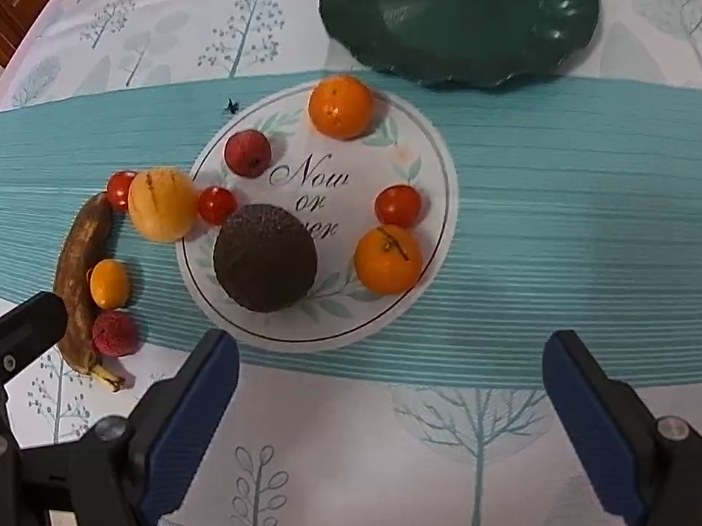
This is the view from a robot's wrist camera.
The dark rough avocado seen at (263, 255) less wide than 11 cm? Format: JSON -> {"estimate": true}
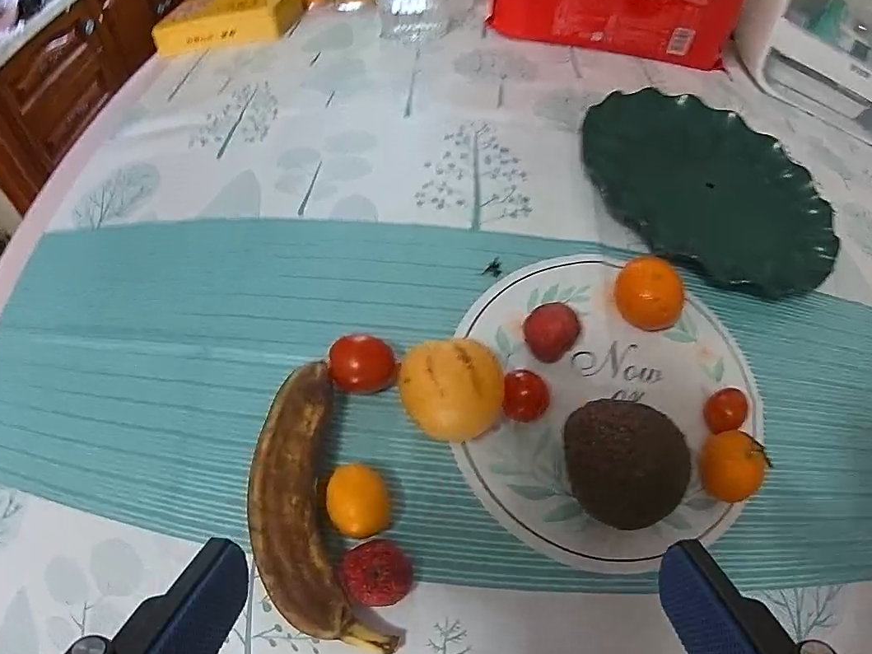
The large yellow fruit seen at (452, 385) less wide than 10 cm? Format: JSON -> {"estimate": true}
